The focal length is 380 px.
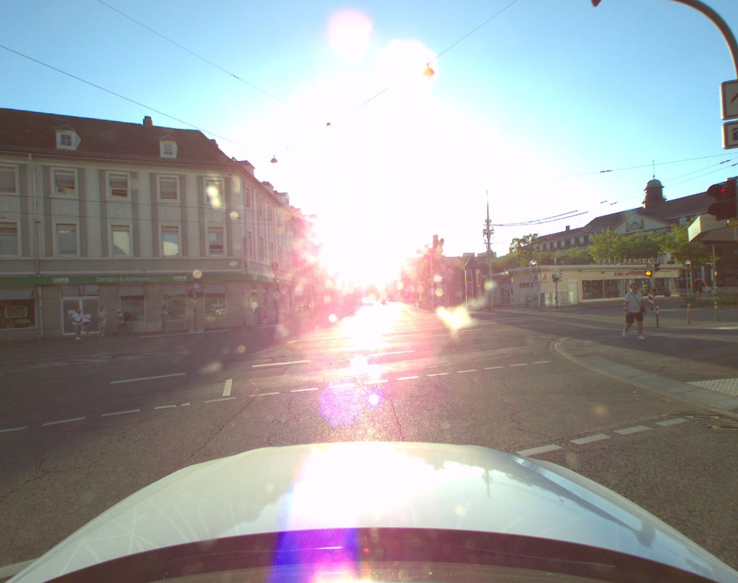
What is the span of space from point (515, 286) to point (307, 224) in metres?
30.6

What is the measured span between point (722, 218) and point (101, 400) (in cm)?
1008

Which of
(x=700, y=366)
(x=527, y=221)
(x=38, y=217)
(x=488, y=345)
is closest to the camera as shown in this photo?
(x=700, y=366)

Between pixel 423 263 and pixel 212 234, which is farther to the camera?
pixel 423 263

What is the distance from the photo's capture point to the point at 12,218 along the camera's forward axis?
882 inches

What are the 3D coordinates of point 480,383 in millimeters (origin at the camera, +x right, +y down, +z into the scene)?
(1984, 1627, 6780)

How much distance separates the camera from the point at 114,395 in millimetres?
6720

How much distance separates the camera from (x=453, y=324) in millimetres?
19229

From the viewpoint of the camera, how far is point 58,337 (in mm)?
22937

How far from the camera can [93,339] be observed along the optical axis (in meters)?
22.0

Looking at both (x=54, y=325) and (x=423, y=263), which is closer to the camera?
(x=54, y=325)

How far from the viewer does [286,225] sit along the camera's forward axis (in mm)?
40523

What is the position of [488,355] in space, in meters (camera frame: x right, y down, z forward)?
(3.08, 1.64, 9.84)

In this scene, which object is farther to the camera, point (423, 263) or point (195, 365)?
point (423, 263)

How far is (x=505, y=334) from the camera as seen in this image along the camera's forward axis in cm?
1459

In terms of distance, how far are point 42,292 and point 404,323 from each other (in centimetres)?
2190

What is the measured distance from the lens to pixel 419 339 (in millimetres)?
13517

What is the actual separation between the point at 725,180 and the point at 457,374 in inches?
198

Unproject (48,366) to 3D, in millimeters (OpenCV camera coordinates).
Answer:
(-9256, 2143, 10771)

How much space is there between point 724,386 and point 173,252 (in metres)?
27.7

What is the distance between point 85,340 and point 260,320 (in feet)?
38.0

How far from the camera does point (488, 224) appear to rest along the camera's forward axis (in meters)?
34.8

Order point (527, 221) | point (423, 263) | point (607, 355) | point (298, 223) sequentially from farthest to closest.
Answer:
point (423, 263) > point (298, 223) > point (527, 221) > point (607, 355)
